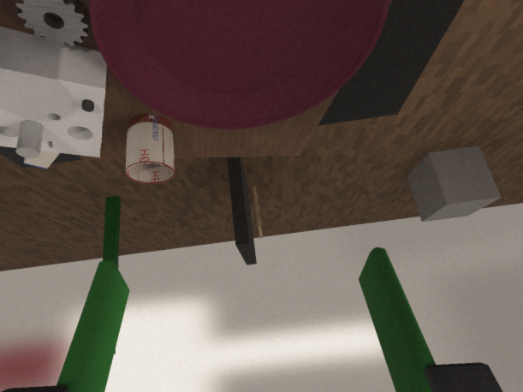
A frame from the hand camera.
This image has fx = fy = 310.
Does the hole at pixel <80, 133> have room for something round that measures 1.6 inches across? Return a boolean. false
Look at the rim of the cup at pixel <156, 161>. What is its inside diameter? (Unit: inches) 2.3
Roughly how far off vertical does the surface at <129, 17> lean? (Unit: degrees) 52
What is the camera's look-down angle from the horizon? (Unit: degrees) 22
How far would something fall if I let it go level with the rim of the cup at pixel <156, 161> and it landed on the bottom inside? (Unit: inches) 2.6
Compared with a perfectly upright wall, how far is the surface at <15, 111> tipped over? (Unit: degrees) 90
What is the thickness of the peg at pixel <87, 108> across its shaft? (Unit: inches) 0.4
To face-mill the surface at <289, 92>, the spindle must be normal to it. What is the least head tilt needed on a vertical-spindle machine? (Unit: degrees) 41
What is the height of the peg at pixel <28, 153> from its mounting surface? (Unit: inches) 1.3
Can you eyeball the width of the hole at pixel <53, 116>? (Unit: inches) 0.5
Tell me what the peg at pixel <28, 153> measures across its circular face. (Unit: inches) 0.8
